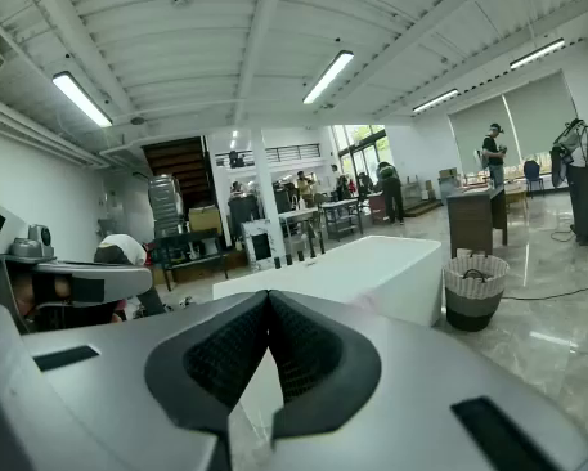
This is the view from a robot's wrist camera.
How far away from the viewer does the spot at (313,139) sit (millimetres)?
Estimated at 5175 millimetres.
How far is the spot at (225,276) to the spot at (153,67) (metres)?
Close to 3.095 metres.
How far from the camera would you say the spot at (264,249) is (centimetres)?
I'd say 329.7 centimetres.
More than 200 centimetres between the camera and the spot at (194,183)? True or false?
true
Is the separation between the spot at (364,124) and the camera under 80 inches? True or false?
false
